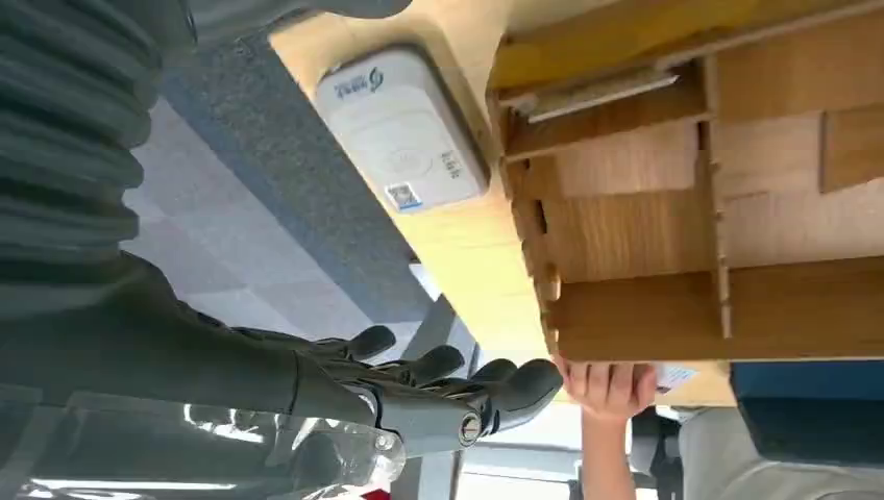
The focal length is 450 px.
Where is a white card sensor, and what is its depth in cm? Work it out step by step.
Position in the image: (402, 130)
Opposite edges: (362, 54), (434, 207)
Size in the image = sqrt((434 - 362)^2 + (207 - 54)^2) = 169 px
True size ≈ 12.2 cm
Depth = focal length * true size / size in the image = 450 * 12.2 / 169 = 32.5 cm
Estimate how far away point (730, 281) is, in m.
0.273
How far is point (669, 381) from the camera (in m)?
0.571
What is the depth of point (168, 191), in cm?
172.0
